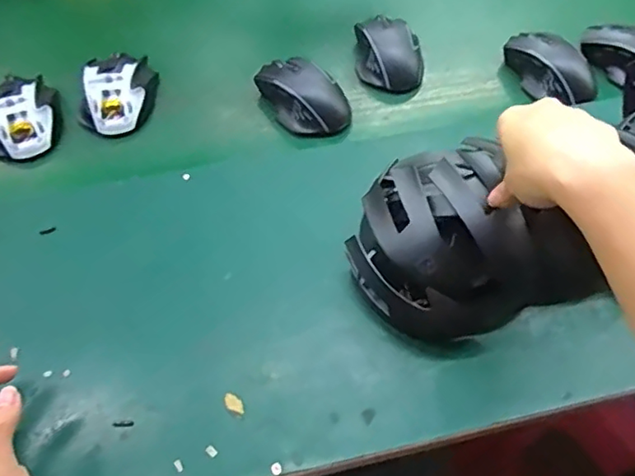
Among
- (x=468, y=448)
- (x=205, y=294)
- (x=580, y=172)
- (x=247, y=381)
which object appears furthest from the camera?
(x=468, y=448)

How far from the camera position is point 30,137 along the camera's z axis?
0.599 metres

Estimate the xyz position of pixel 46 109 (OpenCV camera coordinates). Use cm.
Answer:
(-27.6, -13.1, 60.5)

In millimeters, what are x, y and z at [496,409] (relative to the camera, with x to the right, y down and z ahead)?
(129, 124, 408)

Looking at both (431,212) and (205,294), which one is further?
(205,294)

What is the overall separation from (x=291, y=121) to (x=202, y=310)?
0.229 m

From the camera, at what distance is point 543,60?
0.610 m

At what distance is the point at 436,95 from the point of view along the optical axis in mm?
636

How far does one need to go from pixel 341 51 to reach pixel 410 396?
435mm

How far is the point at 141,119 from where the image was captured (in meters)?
0.620

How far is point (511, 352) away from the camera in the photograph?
436mm

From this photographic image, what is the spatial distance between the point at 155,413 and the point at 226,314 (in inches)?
3.79

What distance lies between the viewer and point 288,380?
1.444ft

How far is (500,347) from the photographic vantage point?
0.440m

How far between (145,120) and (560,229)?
431 mm

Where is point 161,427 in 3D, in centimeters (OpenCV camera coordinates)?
(-11.3, 13.7, 42.3)

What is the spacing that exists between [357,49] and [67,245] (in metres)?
0.388

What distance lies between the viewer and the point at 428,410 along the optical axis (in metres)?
0.413

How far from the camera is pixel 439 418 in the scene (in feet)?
1.339

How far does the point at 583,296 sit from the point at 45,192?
49.8cm

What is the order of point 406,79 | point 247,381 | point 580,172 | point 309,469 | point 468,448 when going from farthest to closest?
1. point 468,448
2. point 406,79
3. point 247,381
4. point 309,469
5. point 580,172

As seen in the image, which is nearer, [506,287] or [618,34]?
[506,287]

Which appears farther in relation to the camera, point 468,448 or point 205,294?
point 468,448
